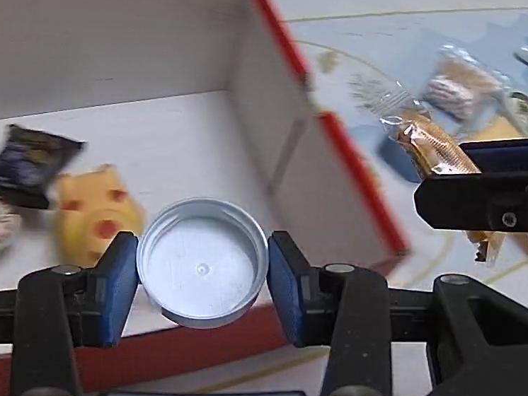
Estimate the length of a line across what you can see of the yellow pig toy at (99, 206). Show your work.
Actual span ≈ 4.8 cm
Edge pixels: (55, 236), (126, 188)
Apparent span = √((126 − 55)² + (236 − 188)²) = 86 px
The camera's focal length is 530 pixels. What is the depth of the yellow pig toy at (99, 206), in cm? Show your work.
Distance = focal length × actual span / apparent span = 530 × 4.8 / 86 = 29.6 cm
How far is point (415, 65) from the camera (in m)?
0.477
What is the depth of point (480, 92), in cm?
43.8
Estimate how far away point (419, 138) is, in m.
0.175
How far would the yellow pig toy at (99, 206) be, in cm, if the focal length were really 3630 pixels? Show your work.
Distance = focal length × actual span / apparent span = 3630 × 4.8 / 86 = 202.6 cm
